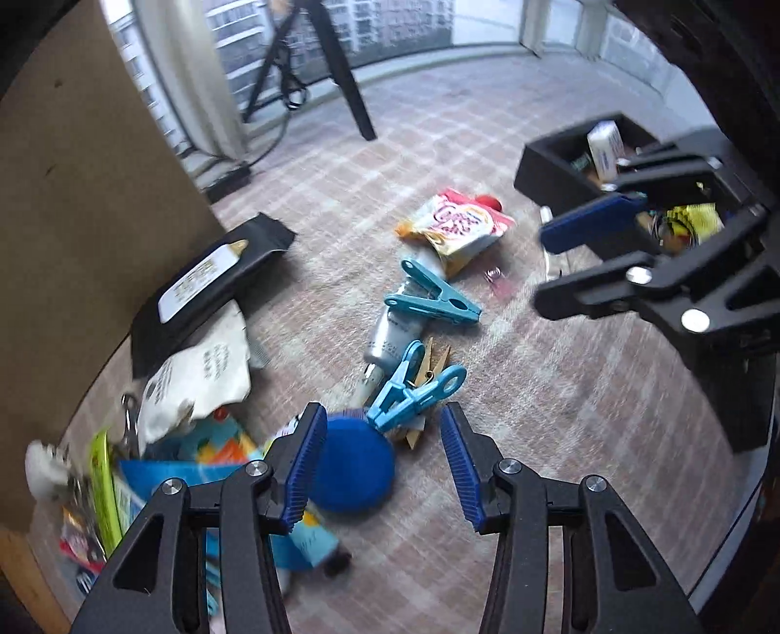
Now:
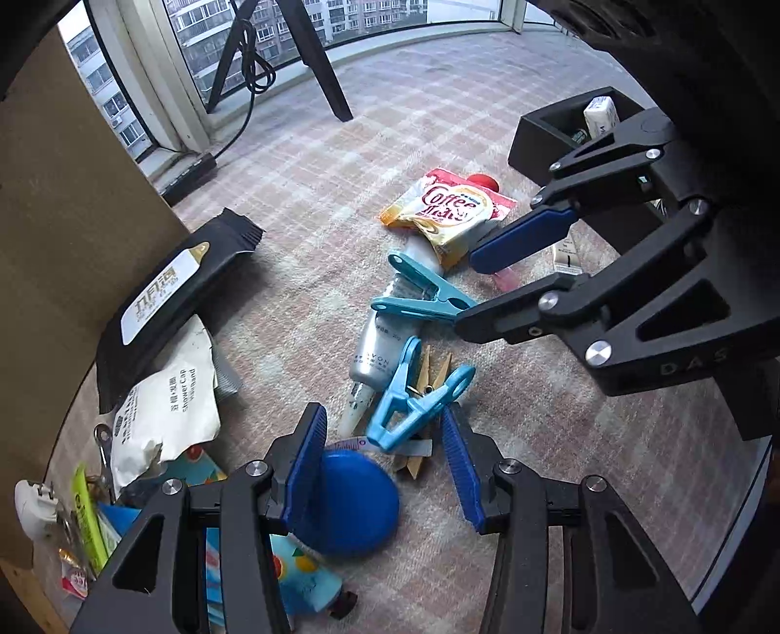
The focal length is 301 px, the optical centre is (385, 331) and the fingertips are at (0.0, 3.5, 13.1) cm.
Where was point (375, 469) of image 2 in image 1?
[378, 435]
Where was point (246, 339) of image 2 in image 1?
[275, 324]
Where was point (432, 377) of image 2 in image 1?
[432, 364]
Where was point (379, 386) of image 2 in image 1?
[388, 369]
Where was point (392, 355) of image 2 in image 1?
[400, 344]
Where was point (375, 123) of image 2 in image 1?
[395, 144]
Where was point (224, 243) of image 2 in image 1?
[260, 241]
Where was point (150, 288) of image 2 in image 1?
[190, 275]
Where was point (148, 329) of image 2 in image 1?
[186, 310]
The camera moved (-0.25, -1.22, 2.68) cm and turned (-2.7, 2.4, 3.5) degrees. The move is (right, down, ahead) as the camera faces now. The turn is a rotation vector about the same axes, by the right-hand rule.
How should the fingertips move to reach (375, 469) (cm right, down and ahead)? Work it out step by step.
Match in image 1: (378, 435)
Lens distortion: too large to triangulate
Depth ≈ 11.1 cm
Right of the camera ≈ -0.4 cm
Down from the camera ≈ 5.5 cm
Offset = (right, down, depth) - fingertips = (-0.4, 5.5, 11.1) - (0.0, 3.5, 13.1) = (-0.4, 2.0, -2.0) cm
Would the fingertips close on that exact spot? maybe
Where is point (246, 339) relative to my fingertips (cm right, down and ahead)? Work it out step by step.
Match in image 1: (275, 324)
Lens distortion: small
Corrected for the turn = (275, 324) rotated by (2.7, -2.4, -3.5) degrees = (260, 317)
Disparity in y = 317 - 339 = -22 px
Pixels from centre = 317 - 331 = -14 px
Depth = (focal length × move down - pixels from centre × move ahead) / disparity = (301 × (-1.22) - (-14) × 2.68) / (-22) = (-367.22 - (-37.52)) / (-22) = -329.7 / (-22) = 15.0 cm
Right of the camera ≈ -7.5 cm
Down from the camera ≈ 0.4 cm
Offset = (right, down, depth) - fingertips = (-7.5, 0.4, 15.0) - (0.0, 3.5, 13.1) = (-7.5, -3.1, 1.9) cm
Would the fingertips close on that exact spot? no
